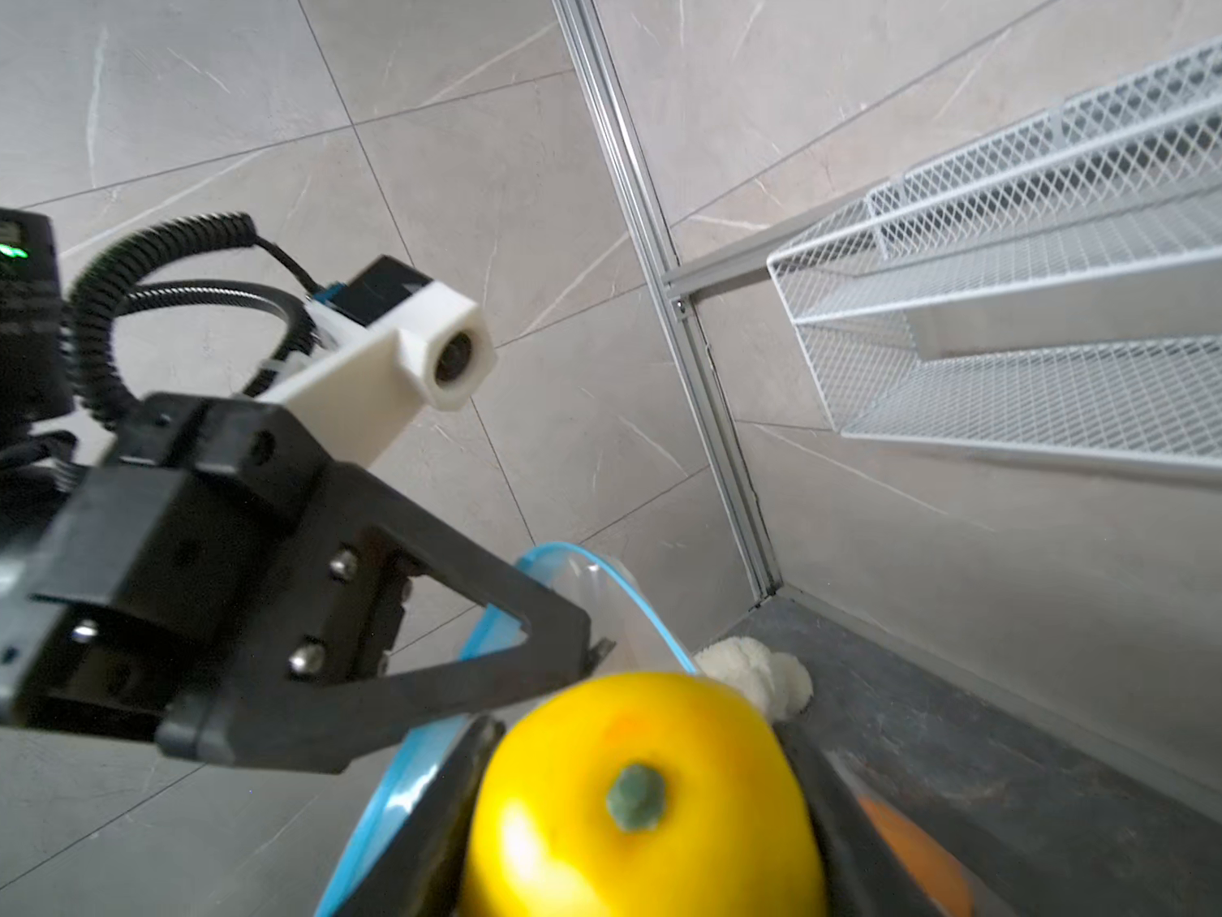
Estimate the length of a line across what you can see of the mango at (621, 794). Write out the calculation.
True size ≈ 4.2 cm
Opposite edges: (479, 794), (802, 794)
Size in pixels = 802 − 479 = 323 px
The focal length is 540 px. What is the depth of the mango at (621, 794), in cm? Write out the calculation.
Distance = focal length × true size / size in pixels = 540 × 4.2 / 323 = 7.0 cm
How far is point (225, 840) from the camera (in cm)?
55.3
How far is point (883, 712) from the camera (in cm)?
51.1
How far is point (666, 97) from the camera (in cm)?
58.9
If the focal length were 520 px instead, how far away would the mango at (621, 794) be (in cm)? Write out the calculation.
Distance = focal length × true size / size in pixels = 520 × 4.2 / 323 = 6.8 cm
